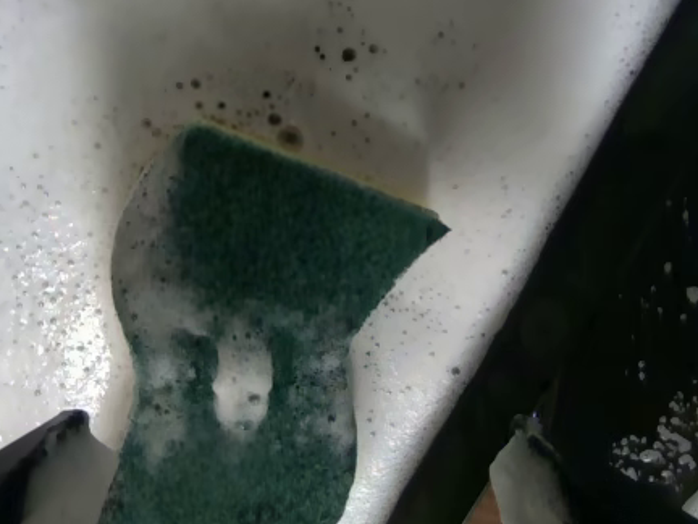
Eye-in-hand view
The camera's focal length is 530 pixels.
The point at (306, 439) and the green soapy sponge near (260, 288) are 5 centimetres apart.
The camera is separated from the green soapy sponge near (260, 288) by 13 centimetres.
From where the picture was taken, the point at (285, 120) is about 14 centimetres away.
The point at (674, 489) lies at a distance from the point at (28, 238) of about 24 centimetres.
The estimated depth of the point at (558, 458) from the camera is 8 centimetres.
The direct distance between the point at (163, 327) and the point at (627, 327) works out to 15 centimetres.
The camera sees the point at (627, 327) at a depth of 18 centimetres.
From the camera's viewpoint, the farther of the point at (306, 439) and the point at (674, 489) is the point at (674, 489).
